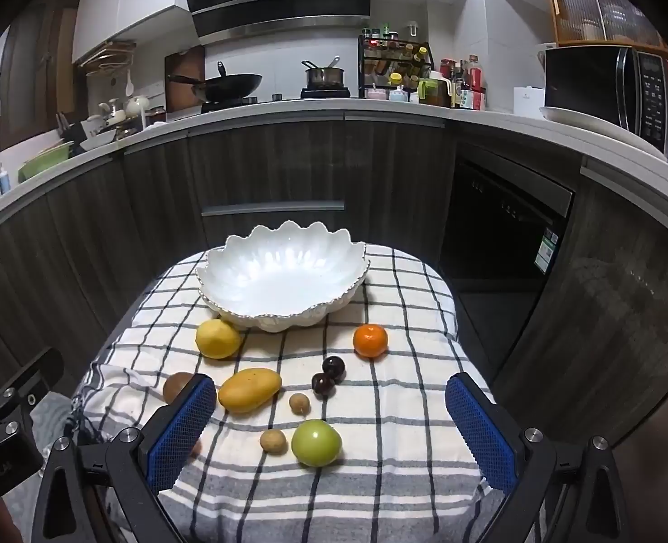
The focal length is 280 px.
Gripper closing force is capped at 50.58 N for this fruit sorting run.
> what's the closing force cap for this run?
The closing force is capped at 50.58 N.
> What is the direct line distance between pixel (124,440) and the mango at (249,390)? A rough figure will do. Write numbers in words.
twenty-four centimetres
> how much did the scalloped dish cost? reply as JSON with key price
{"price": "can't tell from the photo"}
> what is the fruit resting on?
The fruit is resting on a checked cloth.
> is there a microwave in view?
yes, on the right
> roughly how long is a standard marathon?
about 42.2 km
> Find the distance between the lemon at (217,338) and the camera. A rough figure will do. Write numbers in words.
thirty-three centimetres
